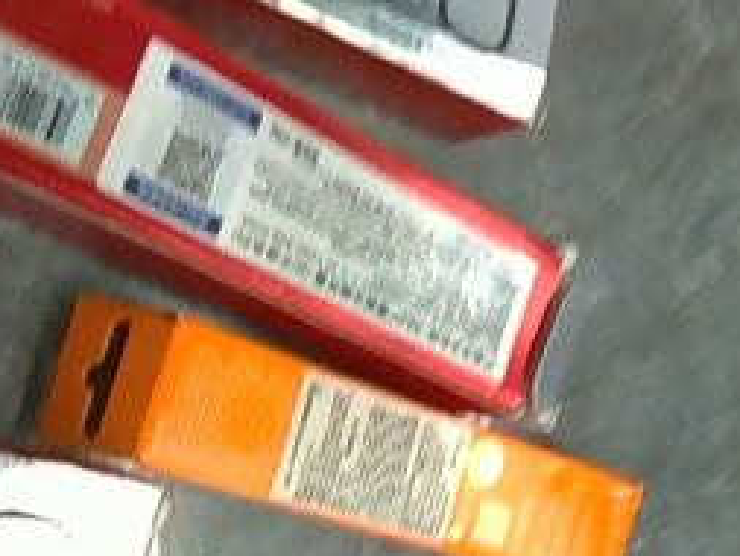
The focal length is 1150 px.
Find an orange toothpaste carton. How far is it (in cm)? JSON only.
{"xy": [165, 393], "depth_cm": 27.0}
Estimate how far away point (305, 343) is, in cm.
30.6
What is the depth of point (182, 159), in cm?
26.0
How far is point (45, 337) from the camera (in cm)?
28.2
